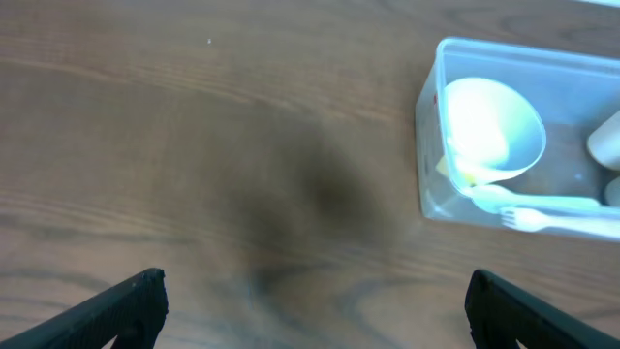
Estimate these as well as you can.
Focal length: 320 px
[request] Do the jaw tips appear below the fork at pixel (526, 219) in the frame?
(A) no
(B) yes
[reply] B
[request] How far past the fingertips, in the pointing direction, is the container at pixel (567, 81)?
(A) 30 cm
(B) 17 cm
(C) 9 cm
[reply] A
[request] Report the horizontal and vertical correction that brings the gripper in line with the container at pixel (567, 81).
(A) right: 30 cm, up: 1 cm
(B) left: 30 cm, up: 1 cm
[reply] A
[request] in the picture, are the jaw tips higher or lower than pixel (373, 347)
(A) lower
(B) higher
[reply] B
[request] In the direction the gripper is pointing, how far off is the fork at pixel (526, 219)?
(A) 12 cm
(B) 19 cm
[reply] B
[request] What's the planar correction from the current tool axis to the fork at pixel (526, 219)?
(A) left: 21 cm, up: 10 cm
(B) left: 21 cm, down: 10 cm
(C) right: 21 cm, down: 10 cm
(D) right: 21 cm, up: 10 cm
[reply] C
